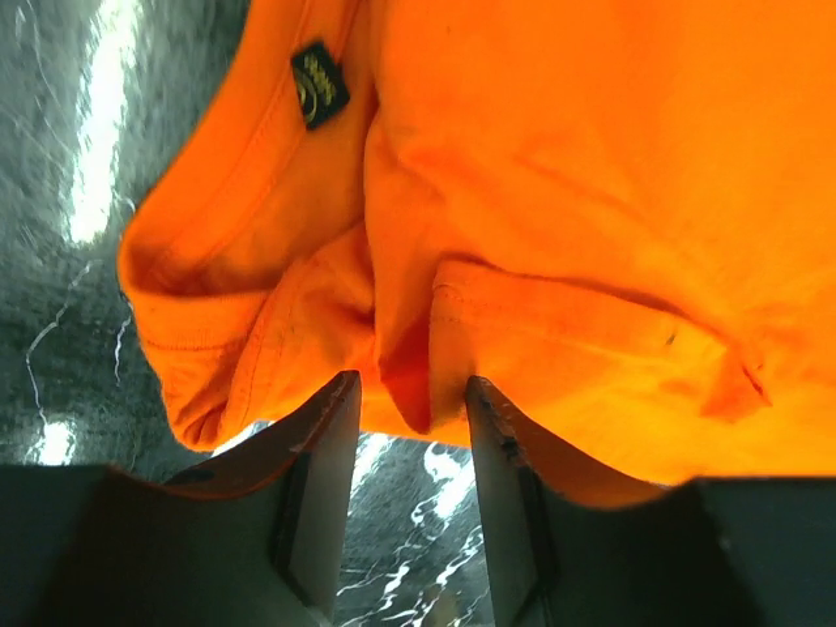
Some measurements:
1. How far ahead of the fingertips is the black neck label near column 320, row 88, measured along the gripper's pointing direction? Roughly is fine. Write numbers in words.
Thirty-four millimetres.
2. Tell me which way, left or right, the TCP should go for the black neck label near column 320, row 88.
Left.
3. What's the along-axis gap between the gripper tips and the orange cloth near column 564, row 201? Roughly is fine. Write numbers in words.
Thirty-nine millimetres.
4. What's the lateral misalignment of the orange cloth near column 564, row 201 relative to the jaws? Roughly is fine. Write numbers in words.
Right forty-three millimetres.
